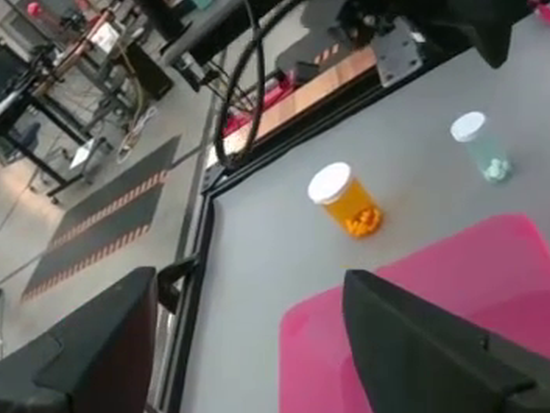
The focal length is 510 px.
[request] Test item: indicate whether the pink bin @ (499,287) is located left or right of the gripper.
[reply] right
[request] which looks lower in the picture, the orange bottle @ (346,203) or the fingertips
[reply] the fingertips
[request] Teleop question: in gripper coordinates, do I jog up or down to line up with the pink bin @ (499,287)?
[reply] down
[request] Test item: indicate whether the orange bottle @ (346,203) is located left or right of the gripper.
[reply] right
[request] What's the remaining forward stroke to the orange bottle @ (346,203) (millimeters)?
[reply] 339 millimeters
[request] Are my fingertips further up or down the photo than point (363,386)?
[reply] up
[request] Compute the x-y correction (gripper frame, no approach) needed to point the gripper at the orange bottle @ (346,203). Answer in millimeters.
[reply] 117 millimeters to the right; 105 millimeters down
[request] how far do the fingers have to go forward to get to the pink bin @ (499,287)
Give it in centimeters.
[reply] 20.4 centimeters
